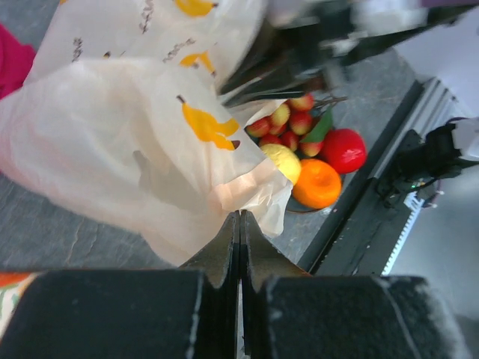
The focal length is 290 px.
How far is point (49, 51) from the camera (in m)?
0.353
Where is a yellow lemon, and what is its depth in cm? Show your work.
Pixel: (287, 161)
Edges: (270, 143), (299, 175)
Apparent size = √((299 - 270)² + (175 - 143)²) = 43 px
True size ≈ 6.4 cm
Distance = focal length × true size / apparent size = 290 × 6.4 / 43 = 43.2 cm
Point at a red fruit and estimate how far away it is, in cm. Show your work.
Pixel: (343, 151)
Edges: (328, 133), (360, 166)
Apparent size = √((360 - 328)² + (166 - 133)²) = 46 px
True size ≈ 7.7 cm
Distance = focal length × true size / apparent size = 290 × 7.7 / 46 = 48.5 cm
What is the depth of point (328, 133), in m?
0.495
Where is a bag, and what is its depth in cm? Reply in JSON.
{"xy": [129, 141], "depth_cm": 19.1}
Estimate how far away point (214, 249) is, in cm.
9.5
